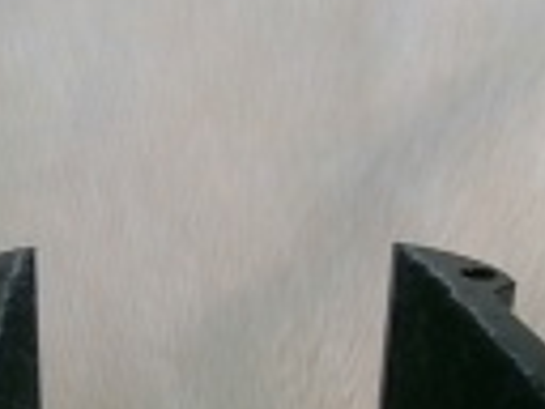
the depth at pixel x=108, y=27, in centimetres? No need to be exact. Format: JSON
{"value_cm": 22}

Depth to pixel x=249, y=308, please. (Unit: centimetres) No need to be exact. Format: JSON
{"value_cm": 17}

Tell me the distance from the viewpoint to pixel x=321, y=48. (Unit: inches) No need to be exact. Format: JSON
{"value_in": 8}

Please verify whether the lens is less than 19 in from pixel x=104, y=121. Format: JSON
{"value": true}

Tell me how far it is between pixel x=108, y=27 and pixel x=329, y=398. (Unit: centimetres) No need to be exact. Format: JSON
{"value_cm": 10}

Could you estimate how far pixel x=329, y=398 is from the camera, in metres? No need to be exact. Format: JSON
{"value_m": 0.16}

